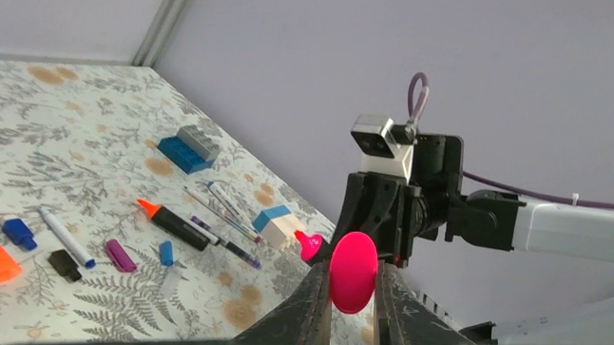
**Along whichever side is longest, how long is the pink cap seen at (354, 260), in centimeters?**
The longest measurement of the pink cap seen at (354, 260) is around 2.6 cm.

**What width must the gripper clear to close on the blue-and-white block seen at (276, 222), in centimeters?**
The span of the blue-and-white block seen at (276, 222) from edge to edge is 6.8 cm.

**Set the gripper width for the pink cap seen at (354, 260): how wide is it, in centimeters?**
A gripper closing on the pink cap seen at (354, 260) needs an opening of about 1.5 cm.

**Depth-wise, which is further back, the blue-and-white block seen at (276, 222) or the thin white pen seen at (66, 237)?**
Of the blue-and-white block seen at (276, 222) and the thin white pen seen at (66, 237), the one sitting further away is the blue-and-white block.

